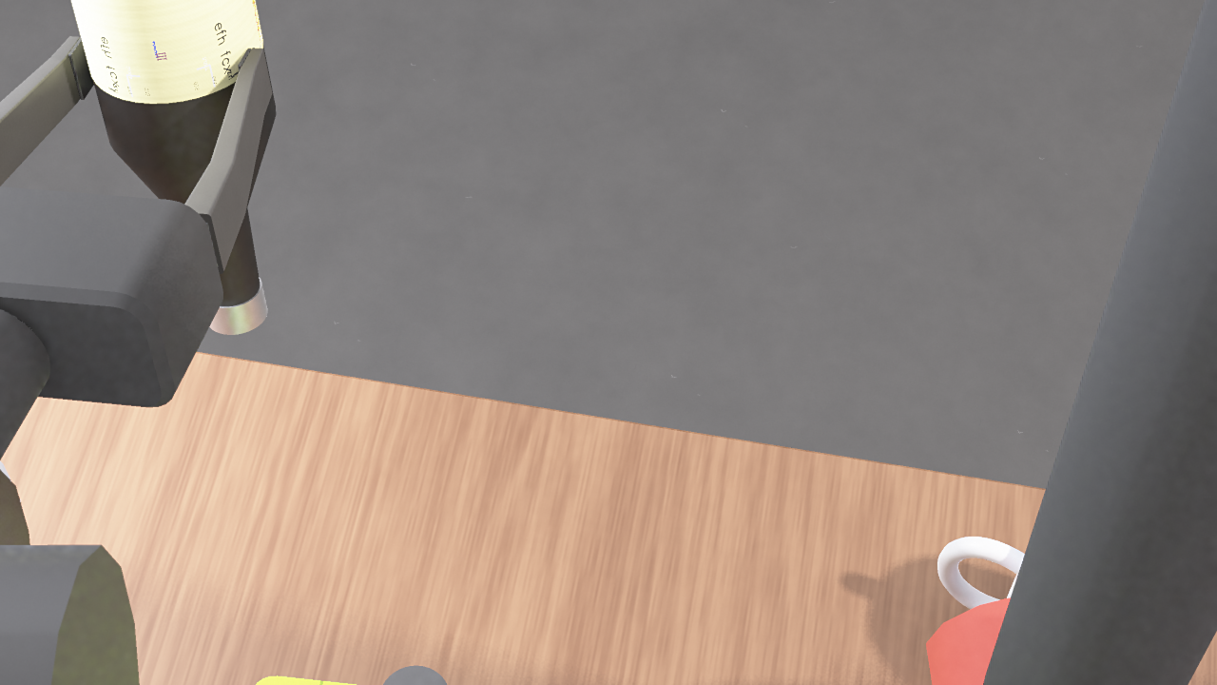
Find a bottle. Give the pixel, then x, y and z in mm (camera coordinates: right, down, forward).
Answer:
(178, 107), at (-184, -100, 882)

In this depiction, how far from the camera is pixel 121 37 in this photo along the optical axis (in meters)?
0.860

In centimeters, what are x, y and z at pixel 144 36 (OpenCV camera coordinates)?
(-19.3, -12.7, 85.8)

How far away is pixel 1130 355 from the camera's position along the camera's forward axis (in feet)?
1.869

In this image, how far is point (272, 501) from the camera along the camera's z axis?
105.0 cm

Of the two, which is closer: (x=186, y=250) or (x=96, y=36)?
(x=186, y=250)

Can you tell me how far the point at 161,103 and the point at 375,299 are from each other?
0.991 m

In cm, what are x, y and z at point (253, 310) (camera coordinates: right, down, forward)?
(-17.1, -1.5, 99.3)

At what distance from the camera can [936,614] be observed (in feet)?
3.358

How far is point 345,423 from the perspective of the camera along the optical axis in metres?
1.076

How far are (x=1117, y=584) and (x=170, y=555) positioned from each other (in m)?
0.538

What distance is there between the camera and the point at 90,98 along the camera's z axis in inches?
78.25

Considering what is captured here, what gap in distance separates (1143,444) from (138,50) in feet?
1.540

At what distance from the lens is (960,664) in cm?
84.7

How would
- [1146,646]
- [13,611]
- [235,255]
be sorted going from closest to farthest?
1. [13,611]
2. [1146,646]
3. [235,255]

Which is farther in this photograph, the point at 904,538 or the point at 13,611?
the point at 904,538

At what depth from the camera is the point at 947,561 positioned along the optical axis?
0.976 metres

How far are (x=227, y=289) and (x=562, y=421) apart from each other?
0.650ft
